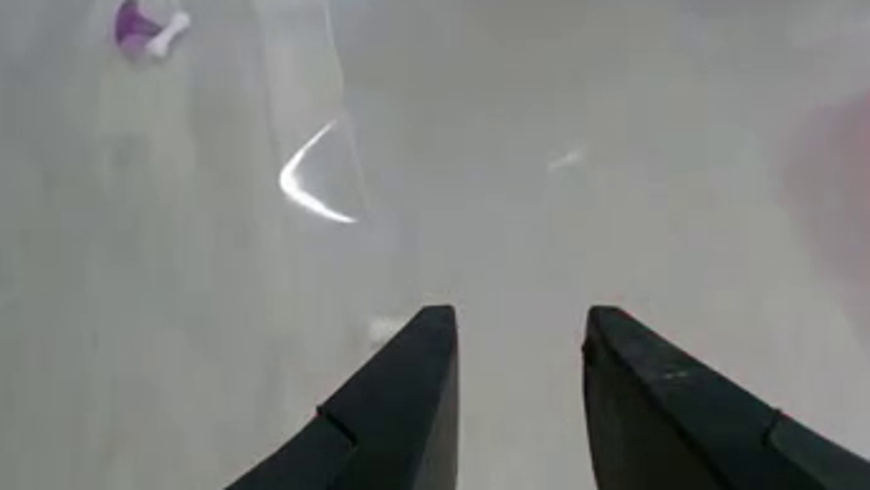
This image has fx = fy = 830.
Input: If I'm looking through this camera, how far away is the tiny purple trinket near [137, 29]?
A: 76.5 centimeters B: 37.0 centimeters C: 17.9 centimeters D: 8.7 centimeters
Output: B
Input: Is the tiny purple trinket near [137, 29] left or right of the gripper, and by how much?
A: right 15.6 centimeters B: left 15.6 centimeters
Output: B
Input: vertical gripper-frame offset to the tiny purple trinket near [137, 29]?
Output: Up 0.6 centimeters.
